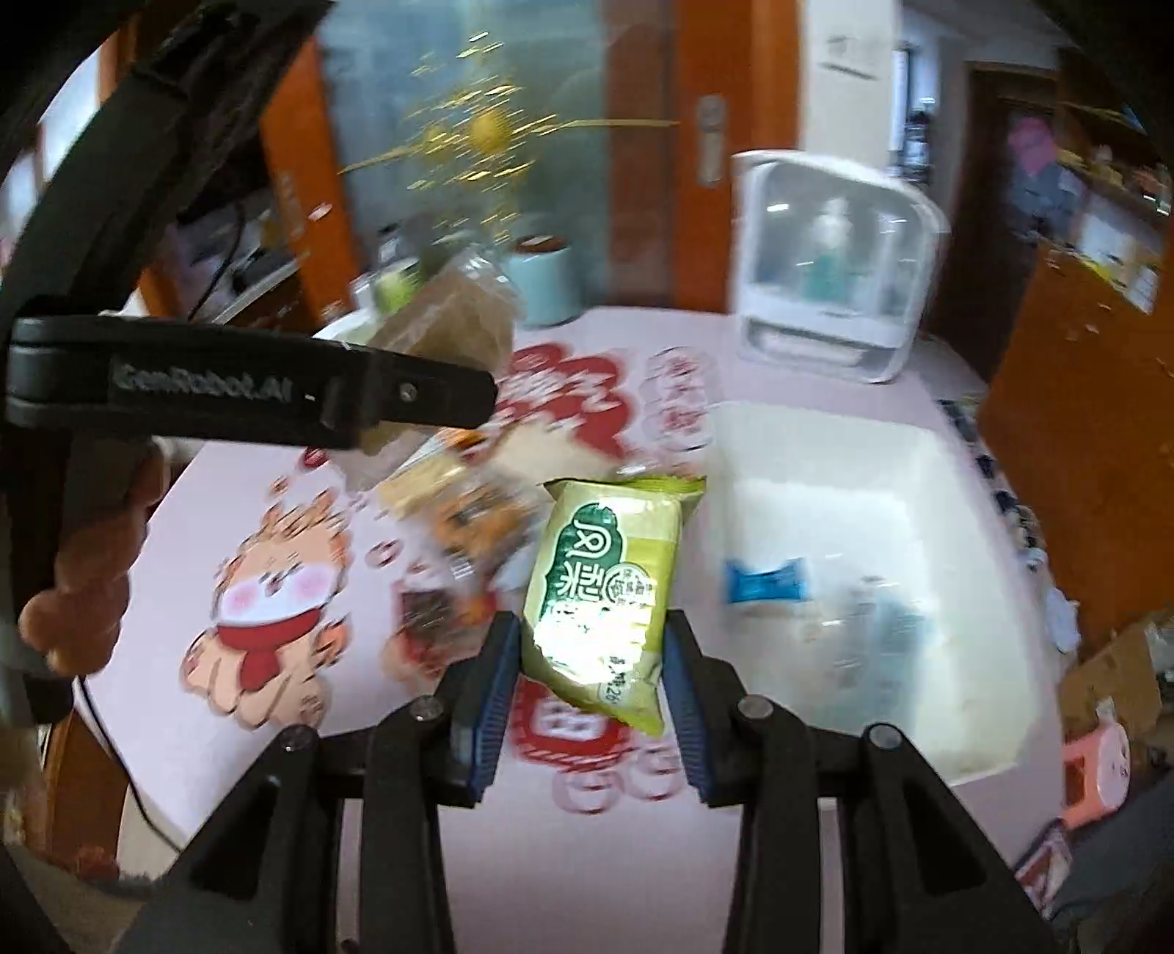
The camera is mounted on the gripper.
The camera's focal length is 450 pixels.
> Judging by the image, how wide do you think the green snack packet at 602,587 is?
~3.8 cm.
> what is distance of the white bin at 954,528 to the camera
~30.0 cm.
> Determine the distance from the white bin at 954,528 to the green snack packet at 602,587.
~36.9 cm.
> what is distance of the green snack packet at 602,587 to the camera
~11.9 cm.
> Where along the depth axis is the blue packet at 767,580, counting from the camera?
~33.1 cm.
